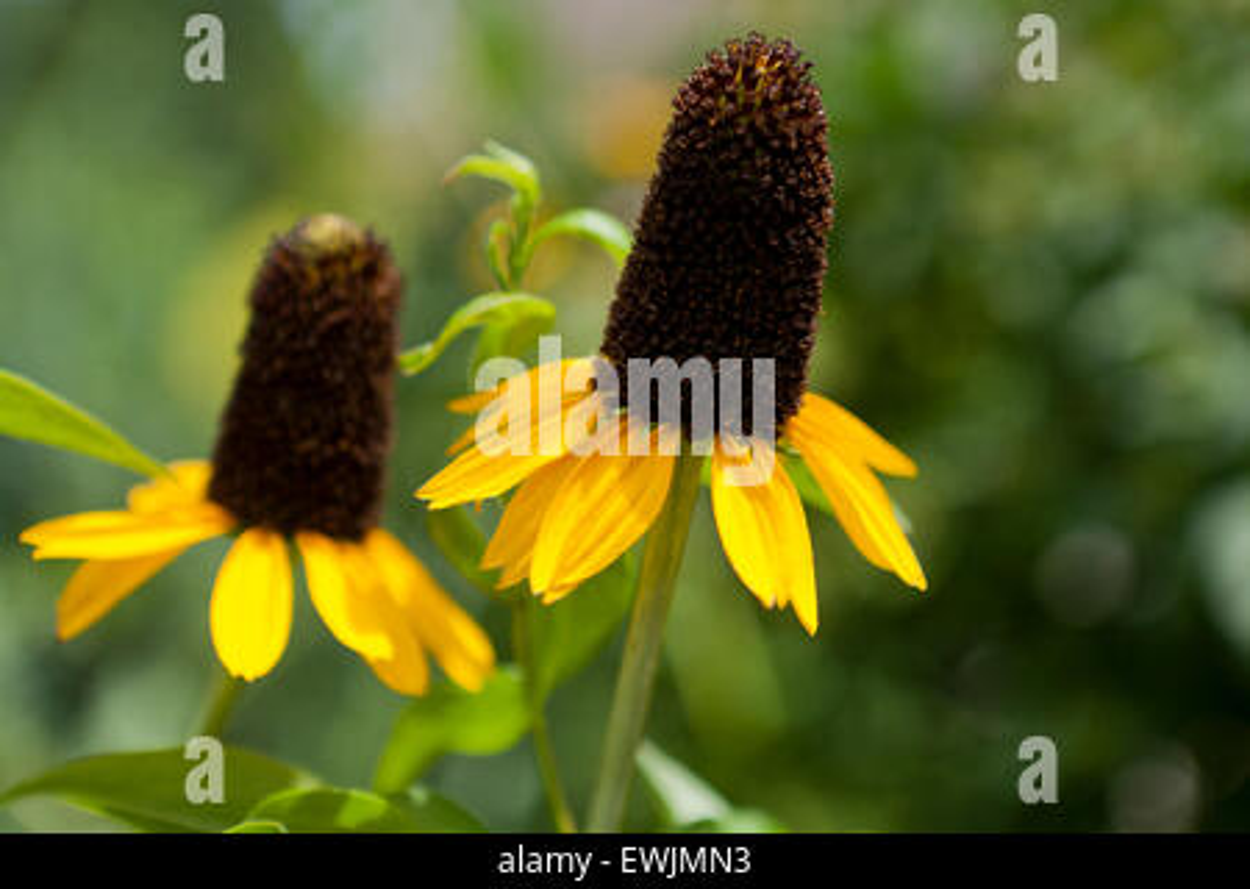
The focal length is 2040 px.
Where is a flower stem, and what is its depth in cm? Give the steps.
Pixel: (643, 645)
Edges: (601, 832), (687, 443)
Size in the image = √((687 − 601)² + (832 − 443)²) = 398 px
True size ≈ 4.7 cm
Depth = focal length × true size ÷ size in the image = 2040 × 4.7 ÷ 398 = 24.1 cm
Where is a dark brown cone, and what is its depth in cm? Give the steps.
Pixel: (734, 223)
Edges: (745, 415), (765, 40)
Size in the image = √((765 − 745)² + (415 − 40)²) = 376 px
True size ≈ 4.4 cm
Depth = focal length × true size ÷ size in the image = 2040 × 4.4 ÷ 376 = 23.9 cm
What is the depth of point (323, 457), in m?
0.288
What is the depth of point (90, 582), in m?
0.275
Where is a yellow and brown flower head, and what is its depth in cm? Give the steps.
Pixel: (712, 312)
Edges: (568, 590), (795, 51)
Size in the image = √((795 − 568)² + (590 − 51)²) = 585 px
True size ≈ 6.9 cm
Depth = focal length × true size ÷ size in the image = 2040 × 6.9 ÷ 585 = 24.1 cm
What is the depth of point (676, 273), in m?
0.240
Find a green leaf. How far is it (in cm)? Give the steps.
Pixel: (362, 812)
Edges: (254, 809), (479, 823)
Size in the image = √((479 − 254)² + (823 − 809)²) = 225 px
True size ≈ 2.6 cm
Depth = focal length × true size ÷ size in the image = 2040 × 2.6 ÷ 225 = 23.6 cm
